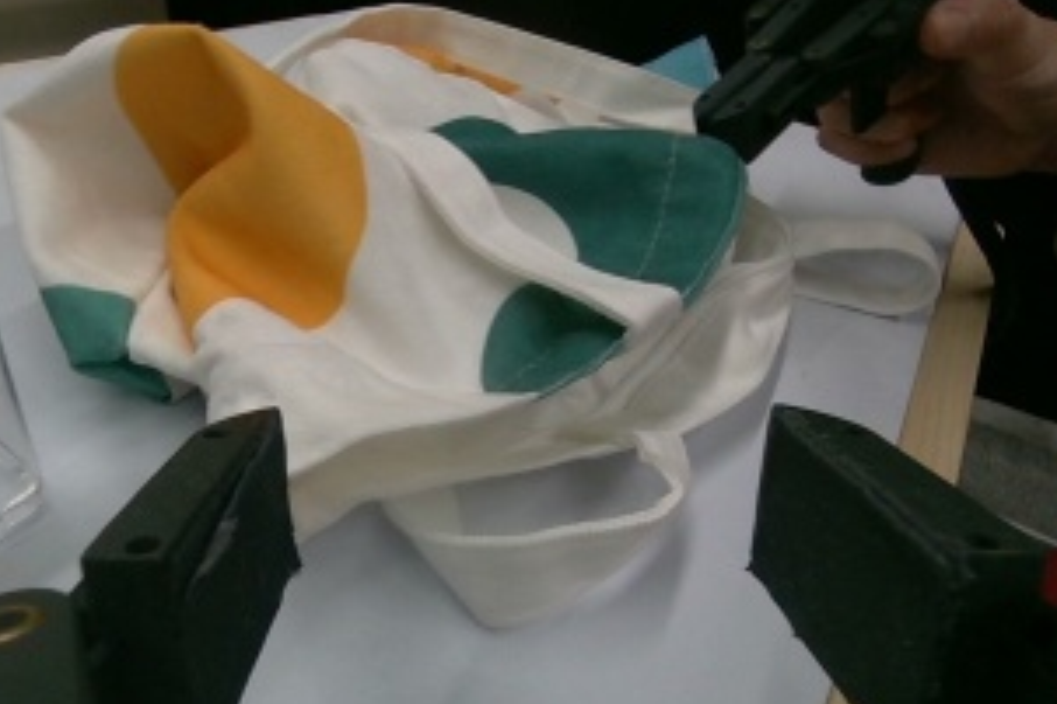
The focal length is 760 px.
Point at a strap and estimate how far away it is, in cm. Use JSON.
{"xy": [516, 576], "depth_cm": 18.5}
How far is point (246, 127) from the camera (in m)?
0.20
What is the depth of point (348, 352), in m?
0.21
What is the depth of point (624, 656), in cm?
18.7
